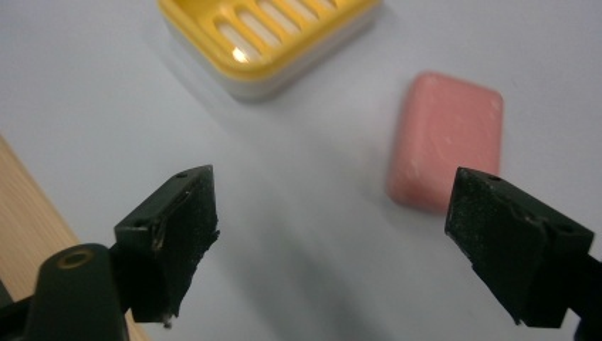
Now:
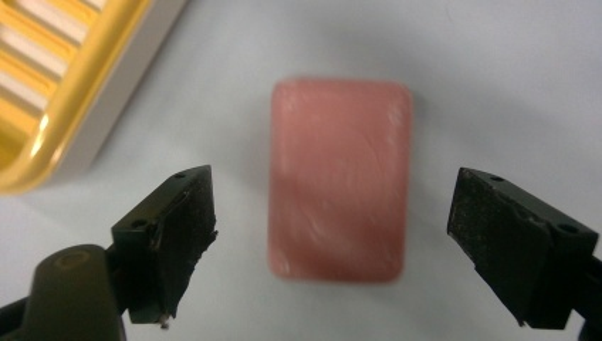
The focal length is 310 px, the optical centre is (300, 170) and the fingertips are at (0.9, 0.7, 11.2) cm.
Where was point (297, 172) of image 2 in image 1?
[430, 119]
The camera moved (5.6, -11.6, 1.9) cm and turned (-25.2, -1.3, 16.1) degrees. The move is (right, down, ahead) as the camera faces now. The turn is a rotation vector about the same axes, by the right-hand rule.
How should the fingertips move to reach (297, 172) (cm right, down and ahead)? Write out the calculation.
Match in image 1: (430, 119)
Lens distortion: small
With the camera's turn undone = (430, 119) rotated by (25.2, 1.3, -16.1) degrees = (423, -91)
Parallax in y = -91 - 172 = -263 px
Pixels from centre = -91 - 170 = -261 px
Depth = (focal length * move down - pixels from centre * move ahead) / parallax = (310 * (-11.6) - (-261) * 1.9) / (-263) = (-3596 - (-495.9)) / (-263) = -3100.1 / (-263) = 11.8 cm
Right of the camera = (x - centre x) * depth / focal length = (297 - 300) * 11.8 / 310 = -0.1 cm
Down from the camera = (y - centre y) * depth / focal length = (172 - 170) * 11.8 / 310 = 0.1 cm
Offset = (right, down, depth) - fingertips = (-0.1, 0.1, 11.8) - (0.9, 0.7, 11.2) = (-1.0, -0.6, 0.6) cm
Between the fingers? maybe
